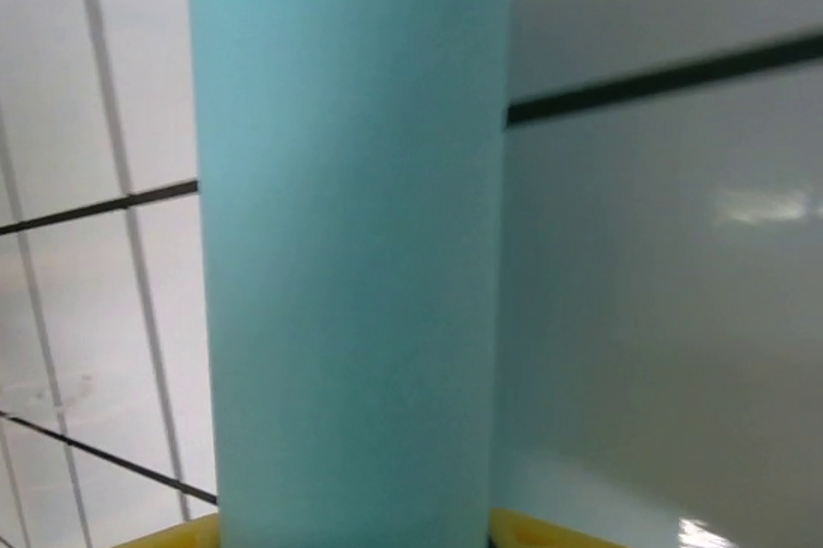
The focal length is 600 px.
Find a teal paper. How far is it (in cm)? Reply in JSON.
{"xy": [350, 71], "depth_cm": 4.8}
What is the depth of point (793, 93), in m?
0.076
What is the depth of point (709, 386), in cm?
9.0
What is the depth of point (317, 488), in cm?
5.6
